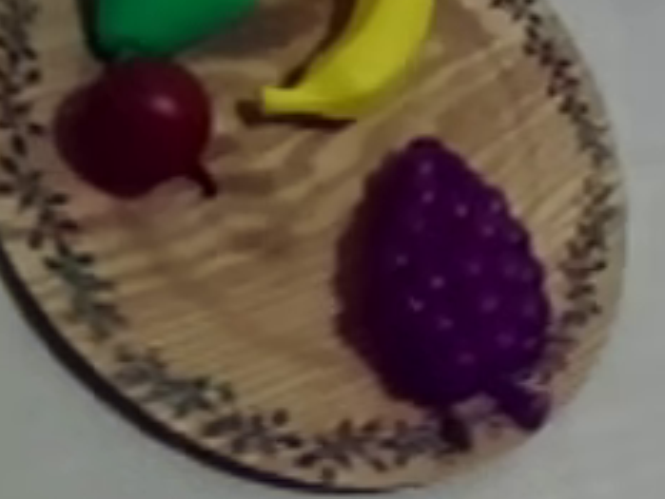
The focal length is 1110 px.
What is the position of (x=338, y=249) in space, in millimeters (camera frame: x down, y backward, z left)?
(0, -476, -2)

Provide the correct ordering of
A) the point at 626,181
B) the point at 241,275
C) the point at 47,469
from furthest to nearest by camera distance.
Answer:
the point at 626,181 > the point at 241,275 > the point at 47,469

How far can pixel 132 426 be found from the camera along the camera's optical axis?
0.408 meters

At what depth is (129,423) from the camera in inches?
16.05

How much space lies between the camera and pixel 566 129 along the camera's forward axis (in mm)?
553

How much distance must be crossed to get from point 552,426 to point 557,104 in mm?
167

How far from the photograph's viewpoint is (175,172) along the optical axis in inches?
17.00

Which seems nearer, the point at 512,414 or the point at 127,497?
the point at 127,497

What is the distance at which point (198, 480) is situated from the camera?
0.412 meters

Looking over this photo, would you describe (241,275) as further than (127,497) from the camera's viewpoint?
Yes

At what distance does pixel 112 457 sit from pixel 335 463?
88 millimetres

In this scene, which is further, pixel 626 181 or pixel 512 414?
pixel 626 181

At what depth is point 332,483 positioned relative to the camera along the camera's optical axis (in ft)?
1.398

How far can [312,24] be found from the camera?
515 mm

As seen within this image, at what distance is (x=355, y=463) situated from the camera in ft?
1.426

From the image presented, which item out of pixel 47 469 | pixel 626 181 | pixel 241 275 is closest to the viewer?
pixel 47 469

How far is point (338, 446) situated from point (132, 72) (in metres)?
0.166

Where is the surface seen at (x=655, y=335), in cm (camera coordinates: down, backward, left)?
(4.1, -54.1, -16.4)

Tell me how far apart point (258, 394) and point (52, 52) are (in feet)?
0.536

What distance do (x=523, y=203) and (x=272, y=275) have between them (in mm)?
137

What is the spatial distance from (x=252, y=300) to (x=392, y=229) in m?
0.066

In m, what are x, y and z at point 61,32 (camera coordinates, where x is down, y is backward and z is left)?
(-0.092, -0.448, 0.112)

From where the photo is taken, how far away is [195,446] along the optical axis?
1.360ft
